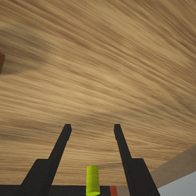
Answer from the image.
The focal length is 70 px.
- camera to the cylinder near (93, 181) distance pls
- ~198 millimeters
- depth from camera for the surface at (57, 48)
- ~83 millimeters
- Which would the camera see as farther away: the surface at (17, 138) or the surface at (91, 81)?
- the surface at (17, 138)
- what depth is the surface at (69, 27) at
- ~75 millimeters
- If you measured from the camera, would the surface at (13, 2) or the surface at (192, 40) be closer?
- the surface at (13, 2)
- From this vantage point, how far off is the surface at (183, 21)?
- ~80 millimeters
